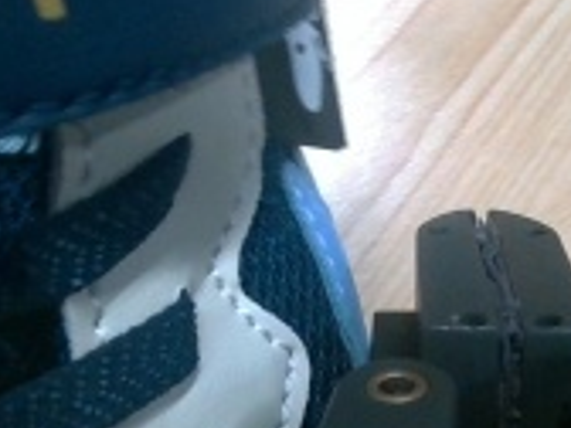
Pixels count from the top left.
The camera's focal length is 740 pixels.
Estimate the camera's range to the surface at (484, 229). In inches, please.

I'd say 4.5 in.

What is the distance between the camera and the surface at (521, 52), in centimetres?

About 16.2 cm from the camera.

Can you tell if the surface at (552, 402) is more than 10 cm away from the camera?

no

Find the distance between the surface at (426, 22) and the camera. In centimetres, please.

Its depth is about 16.3 cm.

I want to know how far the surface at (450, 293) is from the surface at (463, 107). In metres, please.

About 0.075 m.

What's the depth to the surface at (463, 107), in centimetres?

Close to 15.4 cm.

